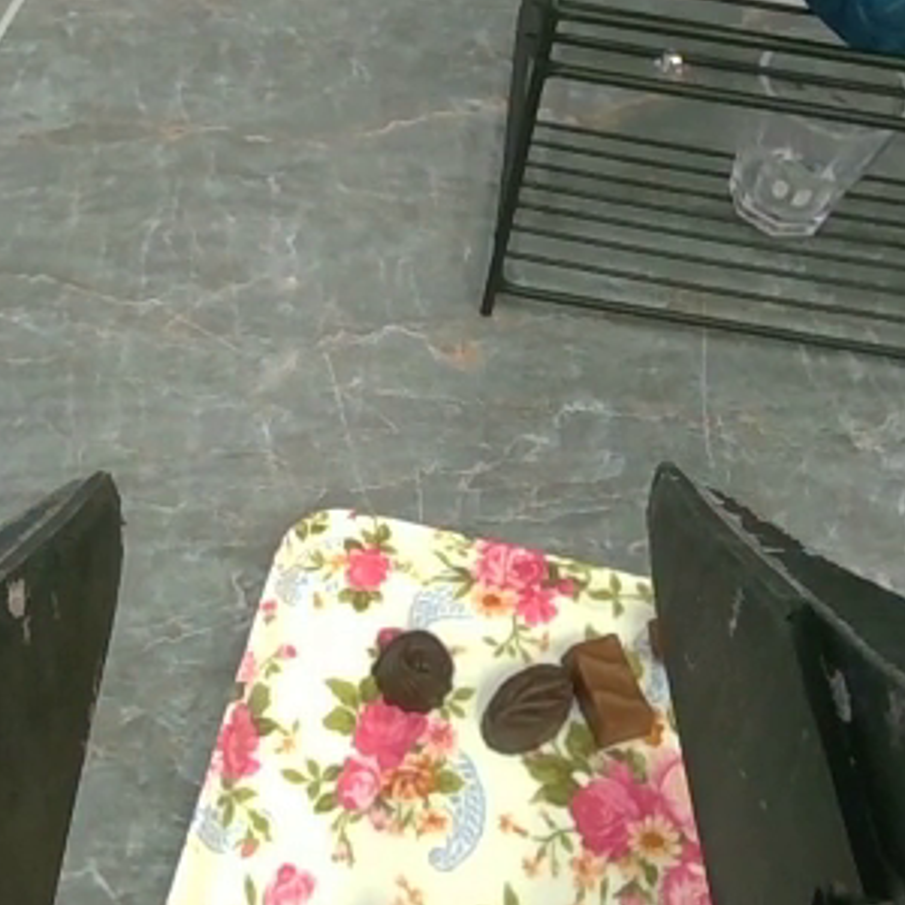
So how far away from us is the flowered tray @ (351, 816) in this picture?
Approximately 39.3 centimeters.
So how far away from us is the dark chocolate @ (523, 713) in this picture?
Approximately 40.6 centimeters.
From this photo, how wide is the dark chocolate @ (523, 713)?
Around 2.5 centimeters, I'd say.
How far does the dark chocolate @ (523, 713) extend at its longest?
3.6 centimeters, roughly.
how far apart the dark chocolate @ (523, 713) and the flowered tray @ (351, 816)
6.7 centimeters
